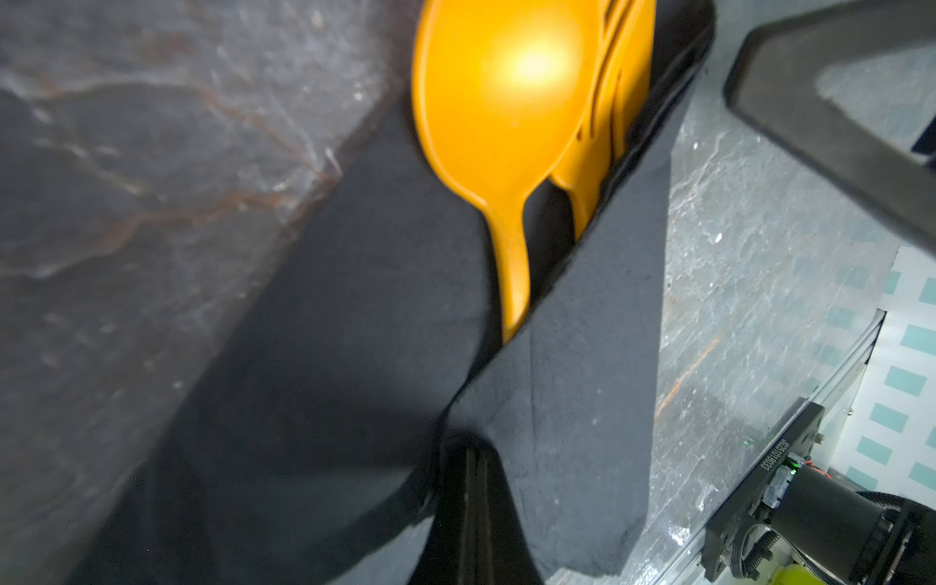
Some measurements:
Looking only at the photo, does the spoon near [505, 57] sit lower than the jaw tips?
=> nope
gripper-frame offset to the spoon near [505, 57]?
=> right 0.7 cm; up 9.5 cm; forward 1.0 cm
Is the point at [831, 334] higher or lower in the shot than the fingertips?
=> higher
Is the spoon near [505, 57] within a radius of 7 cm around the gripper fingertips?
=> nope
